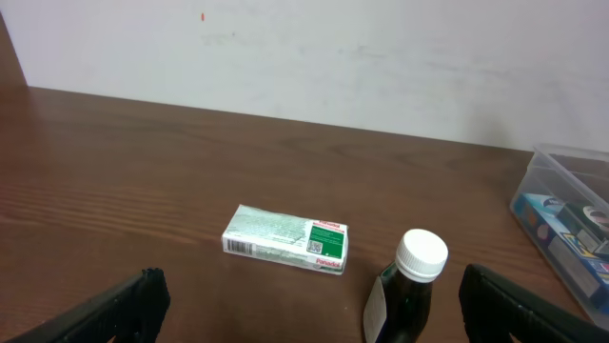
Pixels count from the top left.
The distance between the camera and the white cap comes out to 19.3 centimetres.
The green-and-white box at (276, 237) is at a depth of 30.4 centimetres.
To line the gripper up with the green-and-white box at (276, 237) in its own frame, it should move 3.0 centimetres to the left and 11.9 centimetres down.
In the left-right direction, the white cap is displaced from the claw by 7.3 centimetres to the right.
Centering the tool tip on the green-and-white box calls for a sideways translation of 3.0 centimetres to the left.
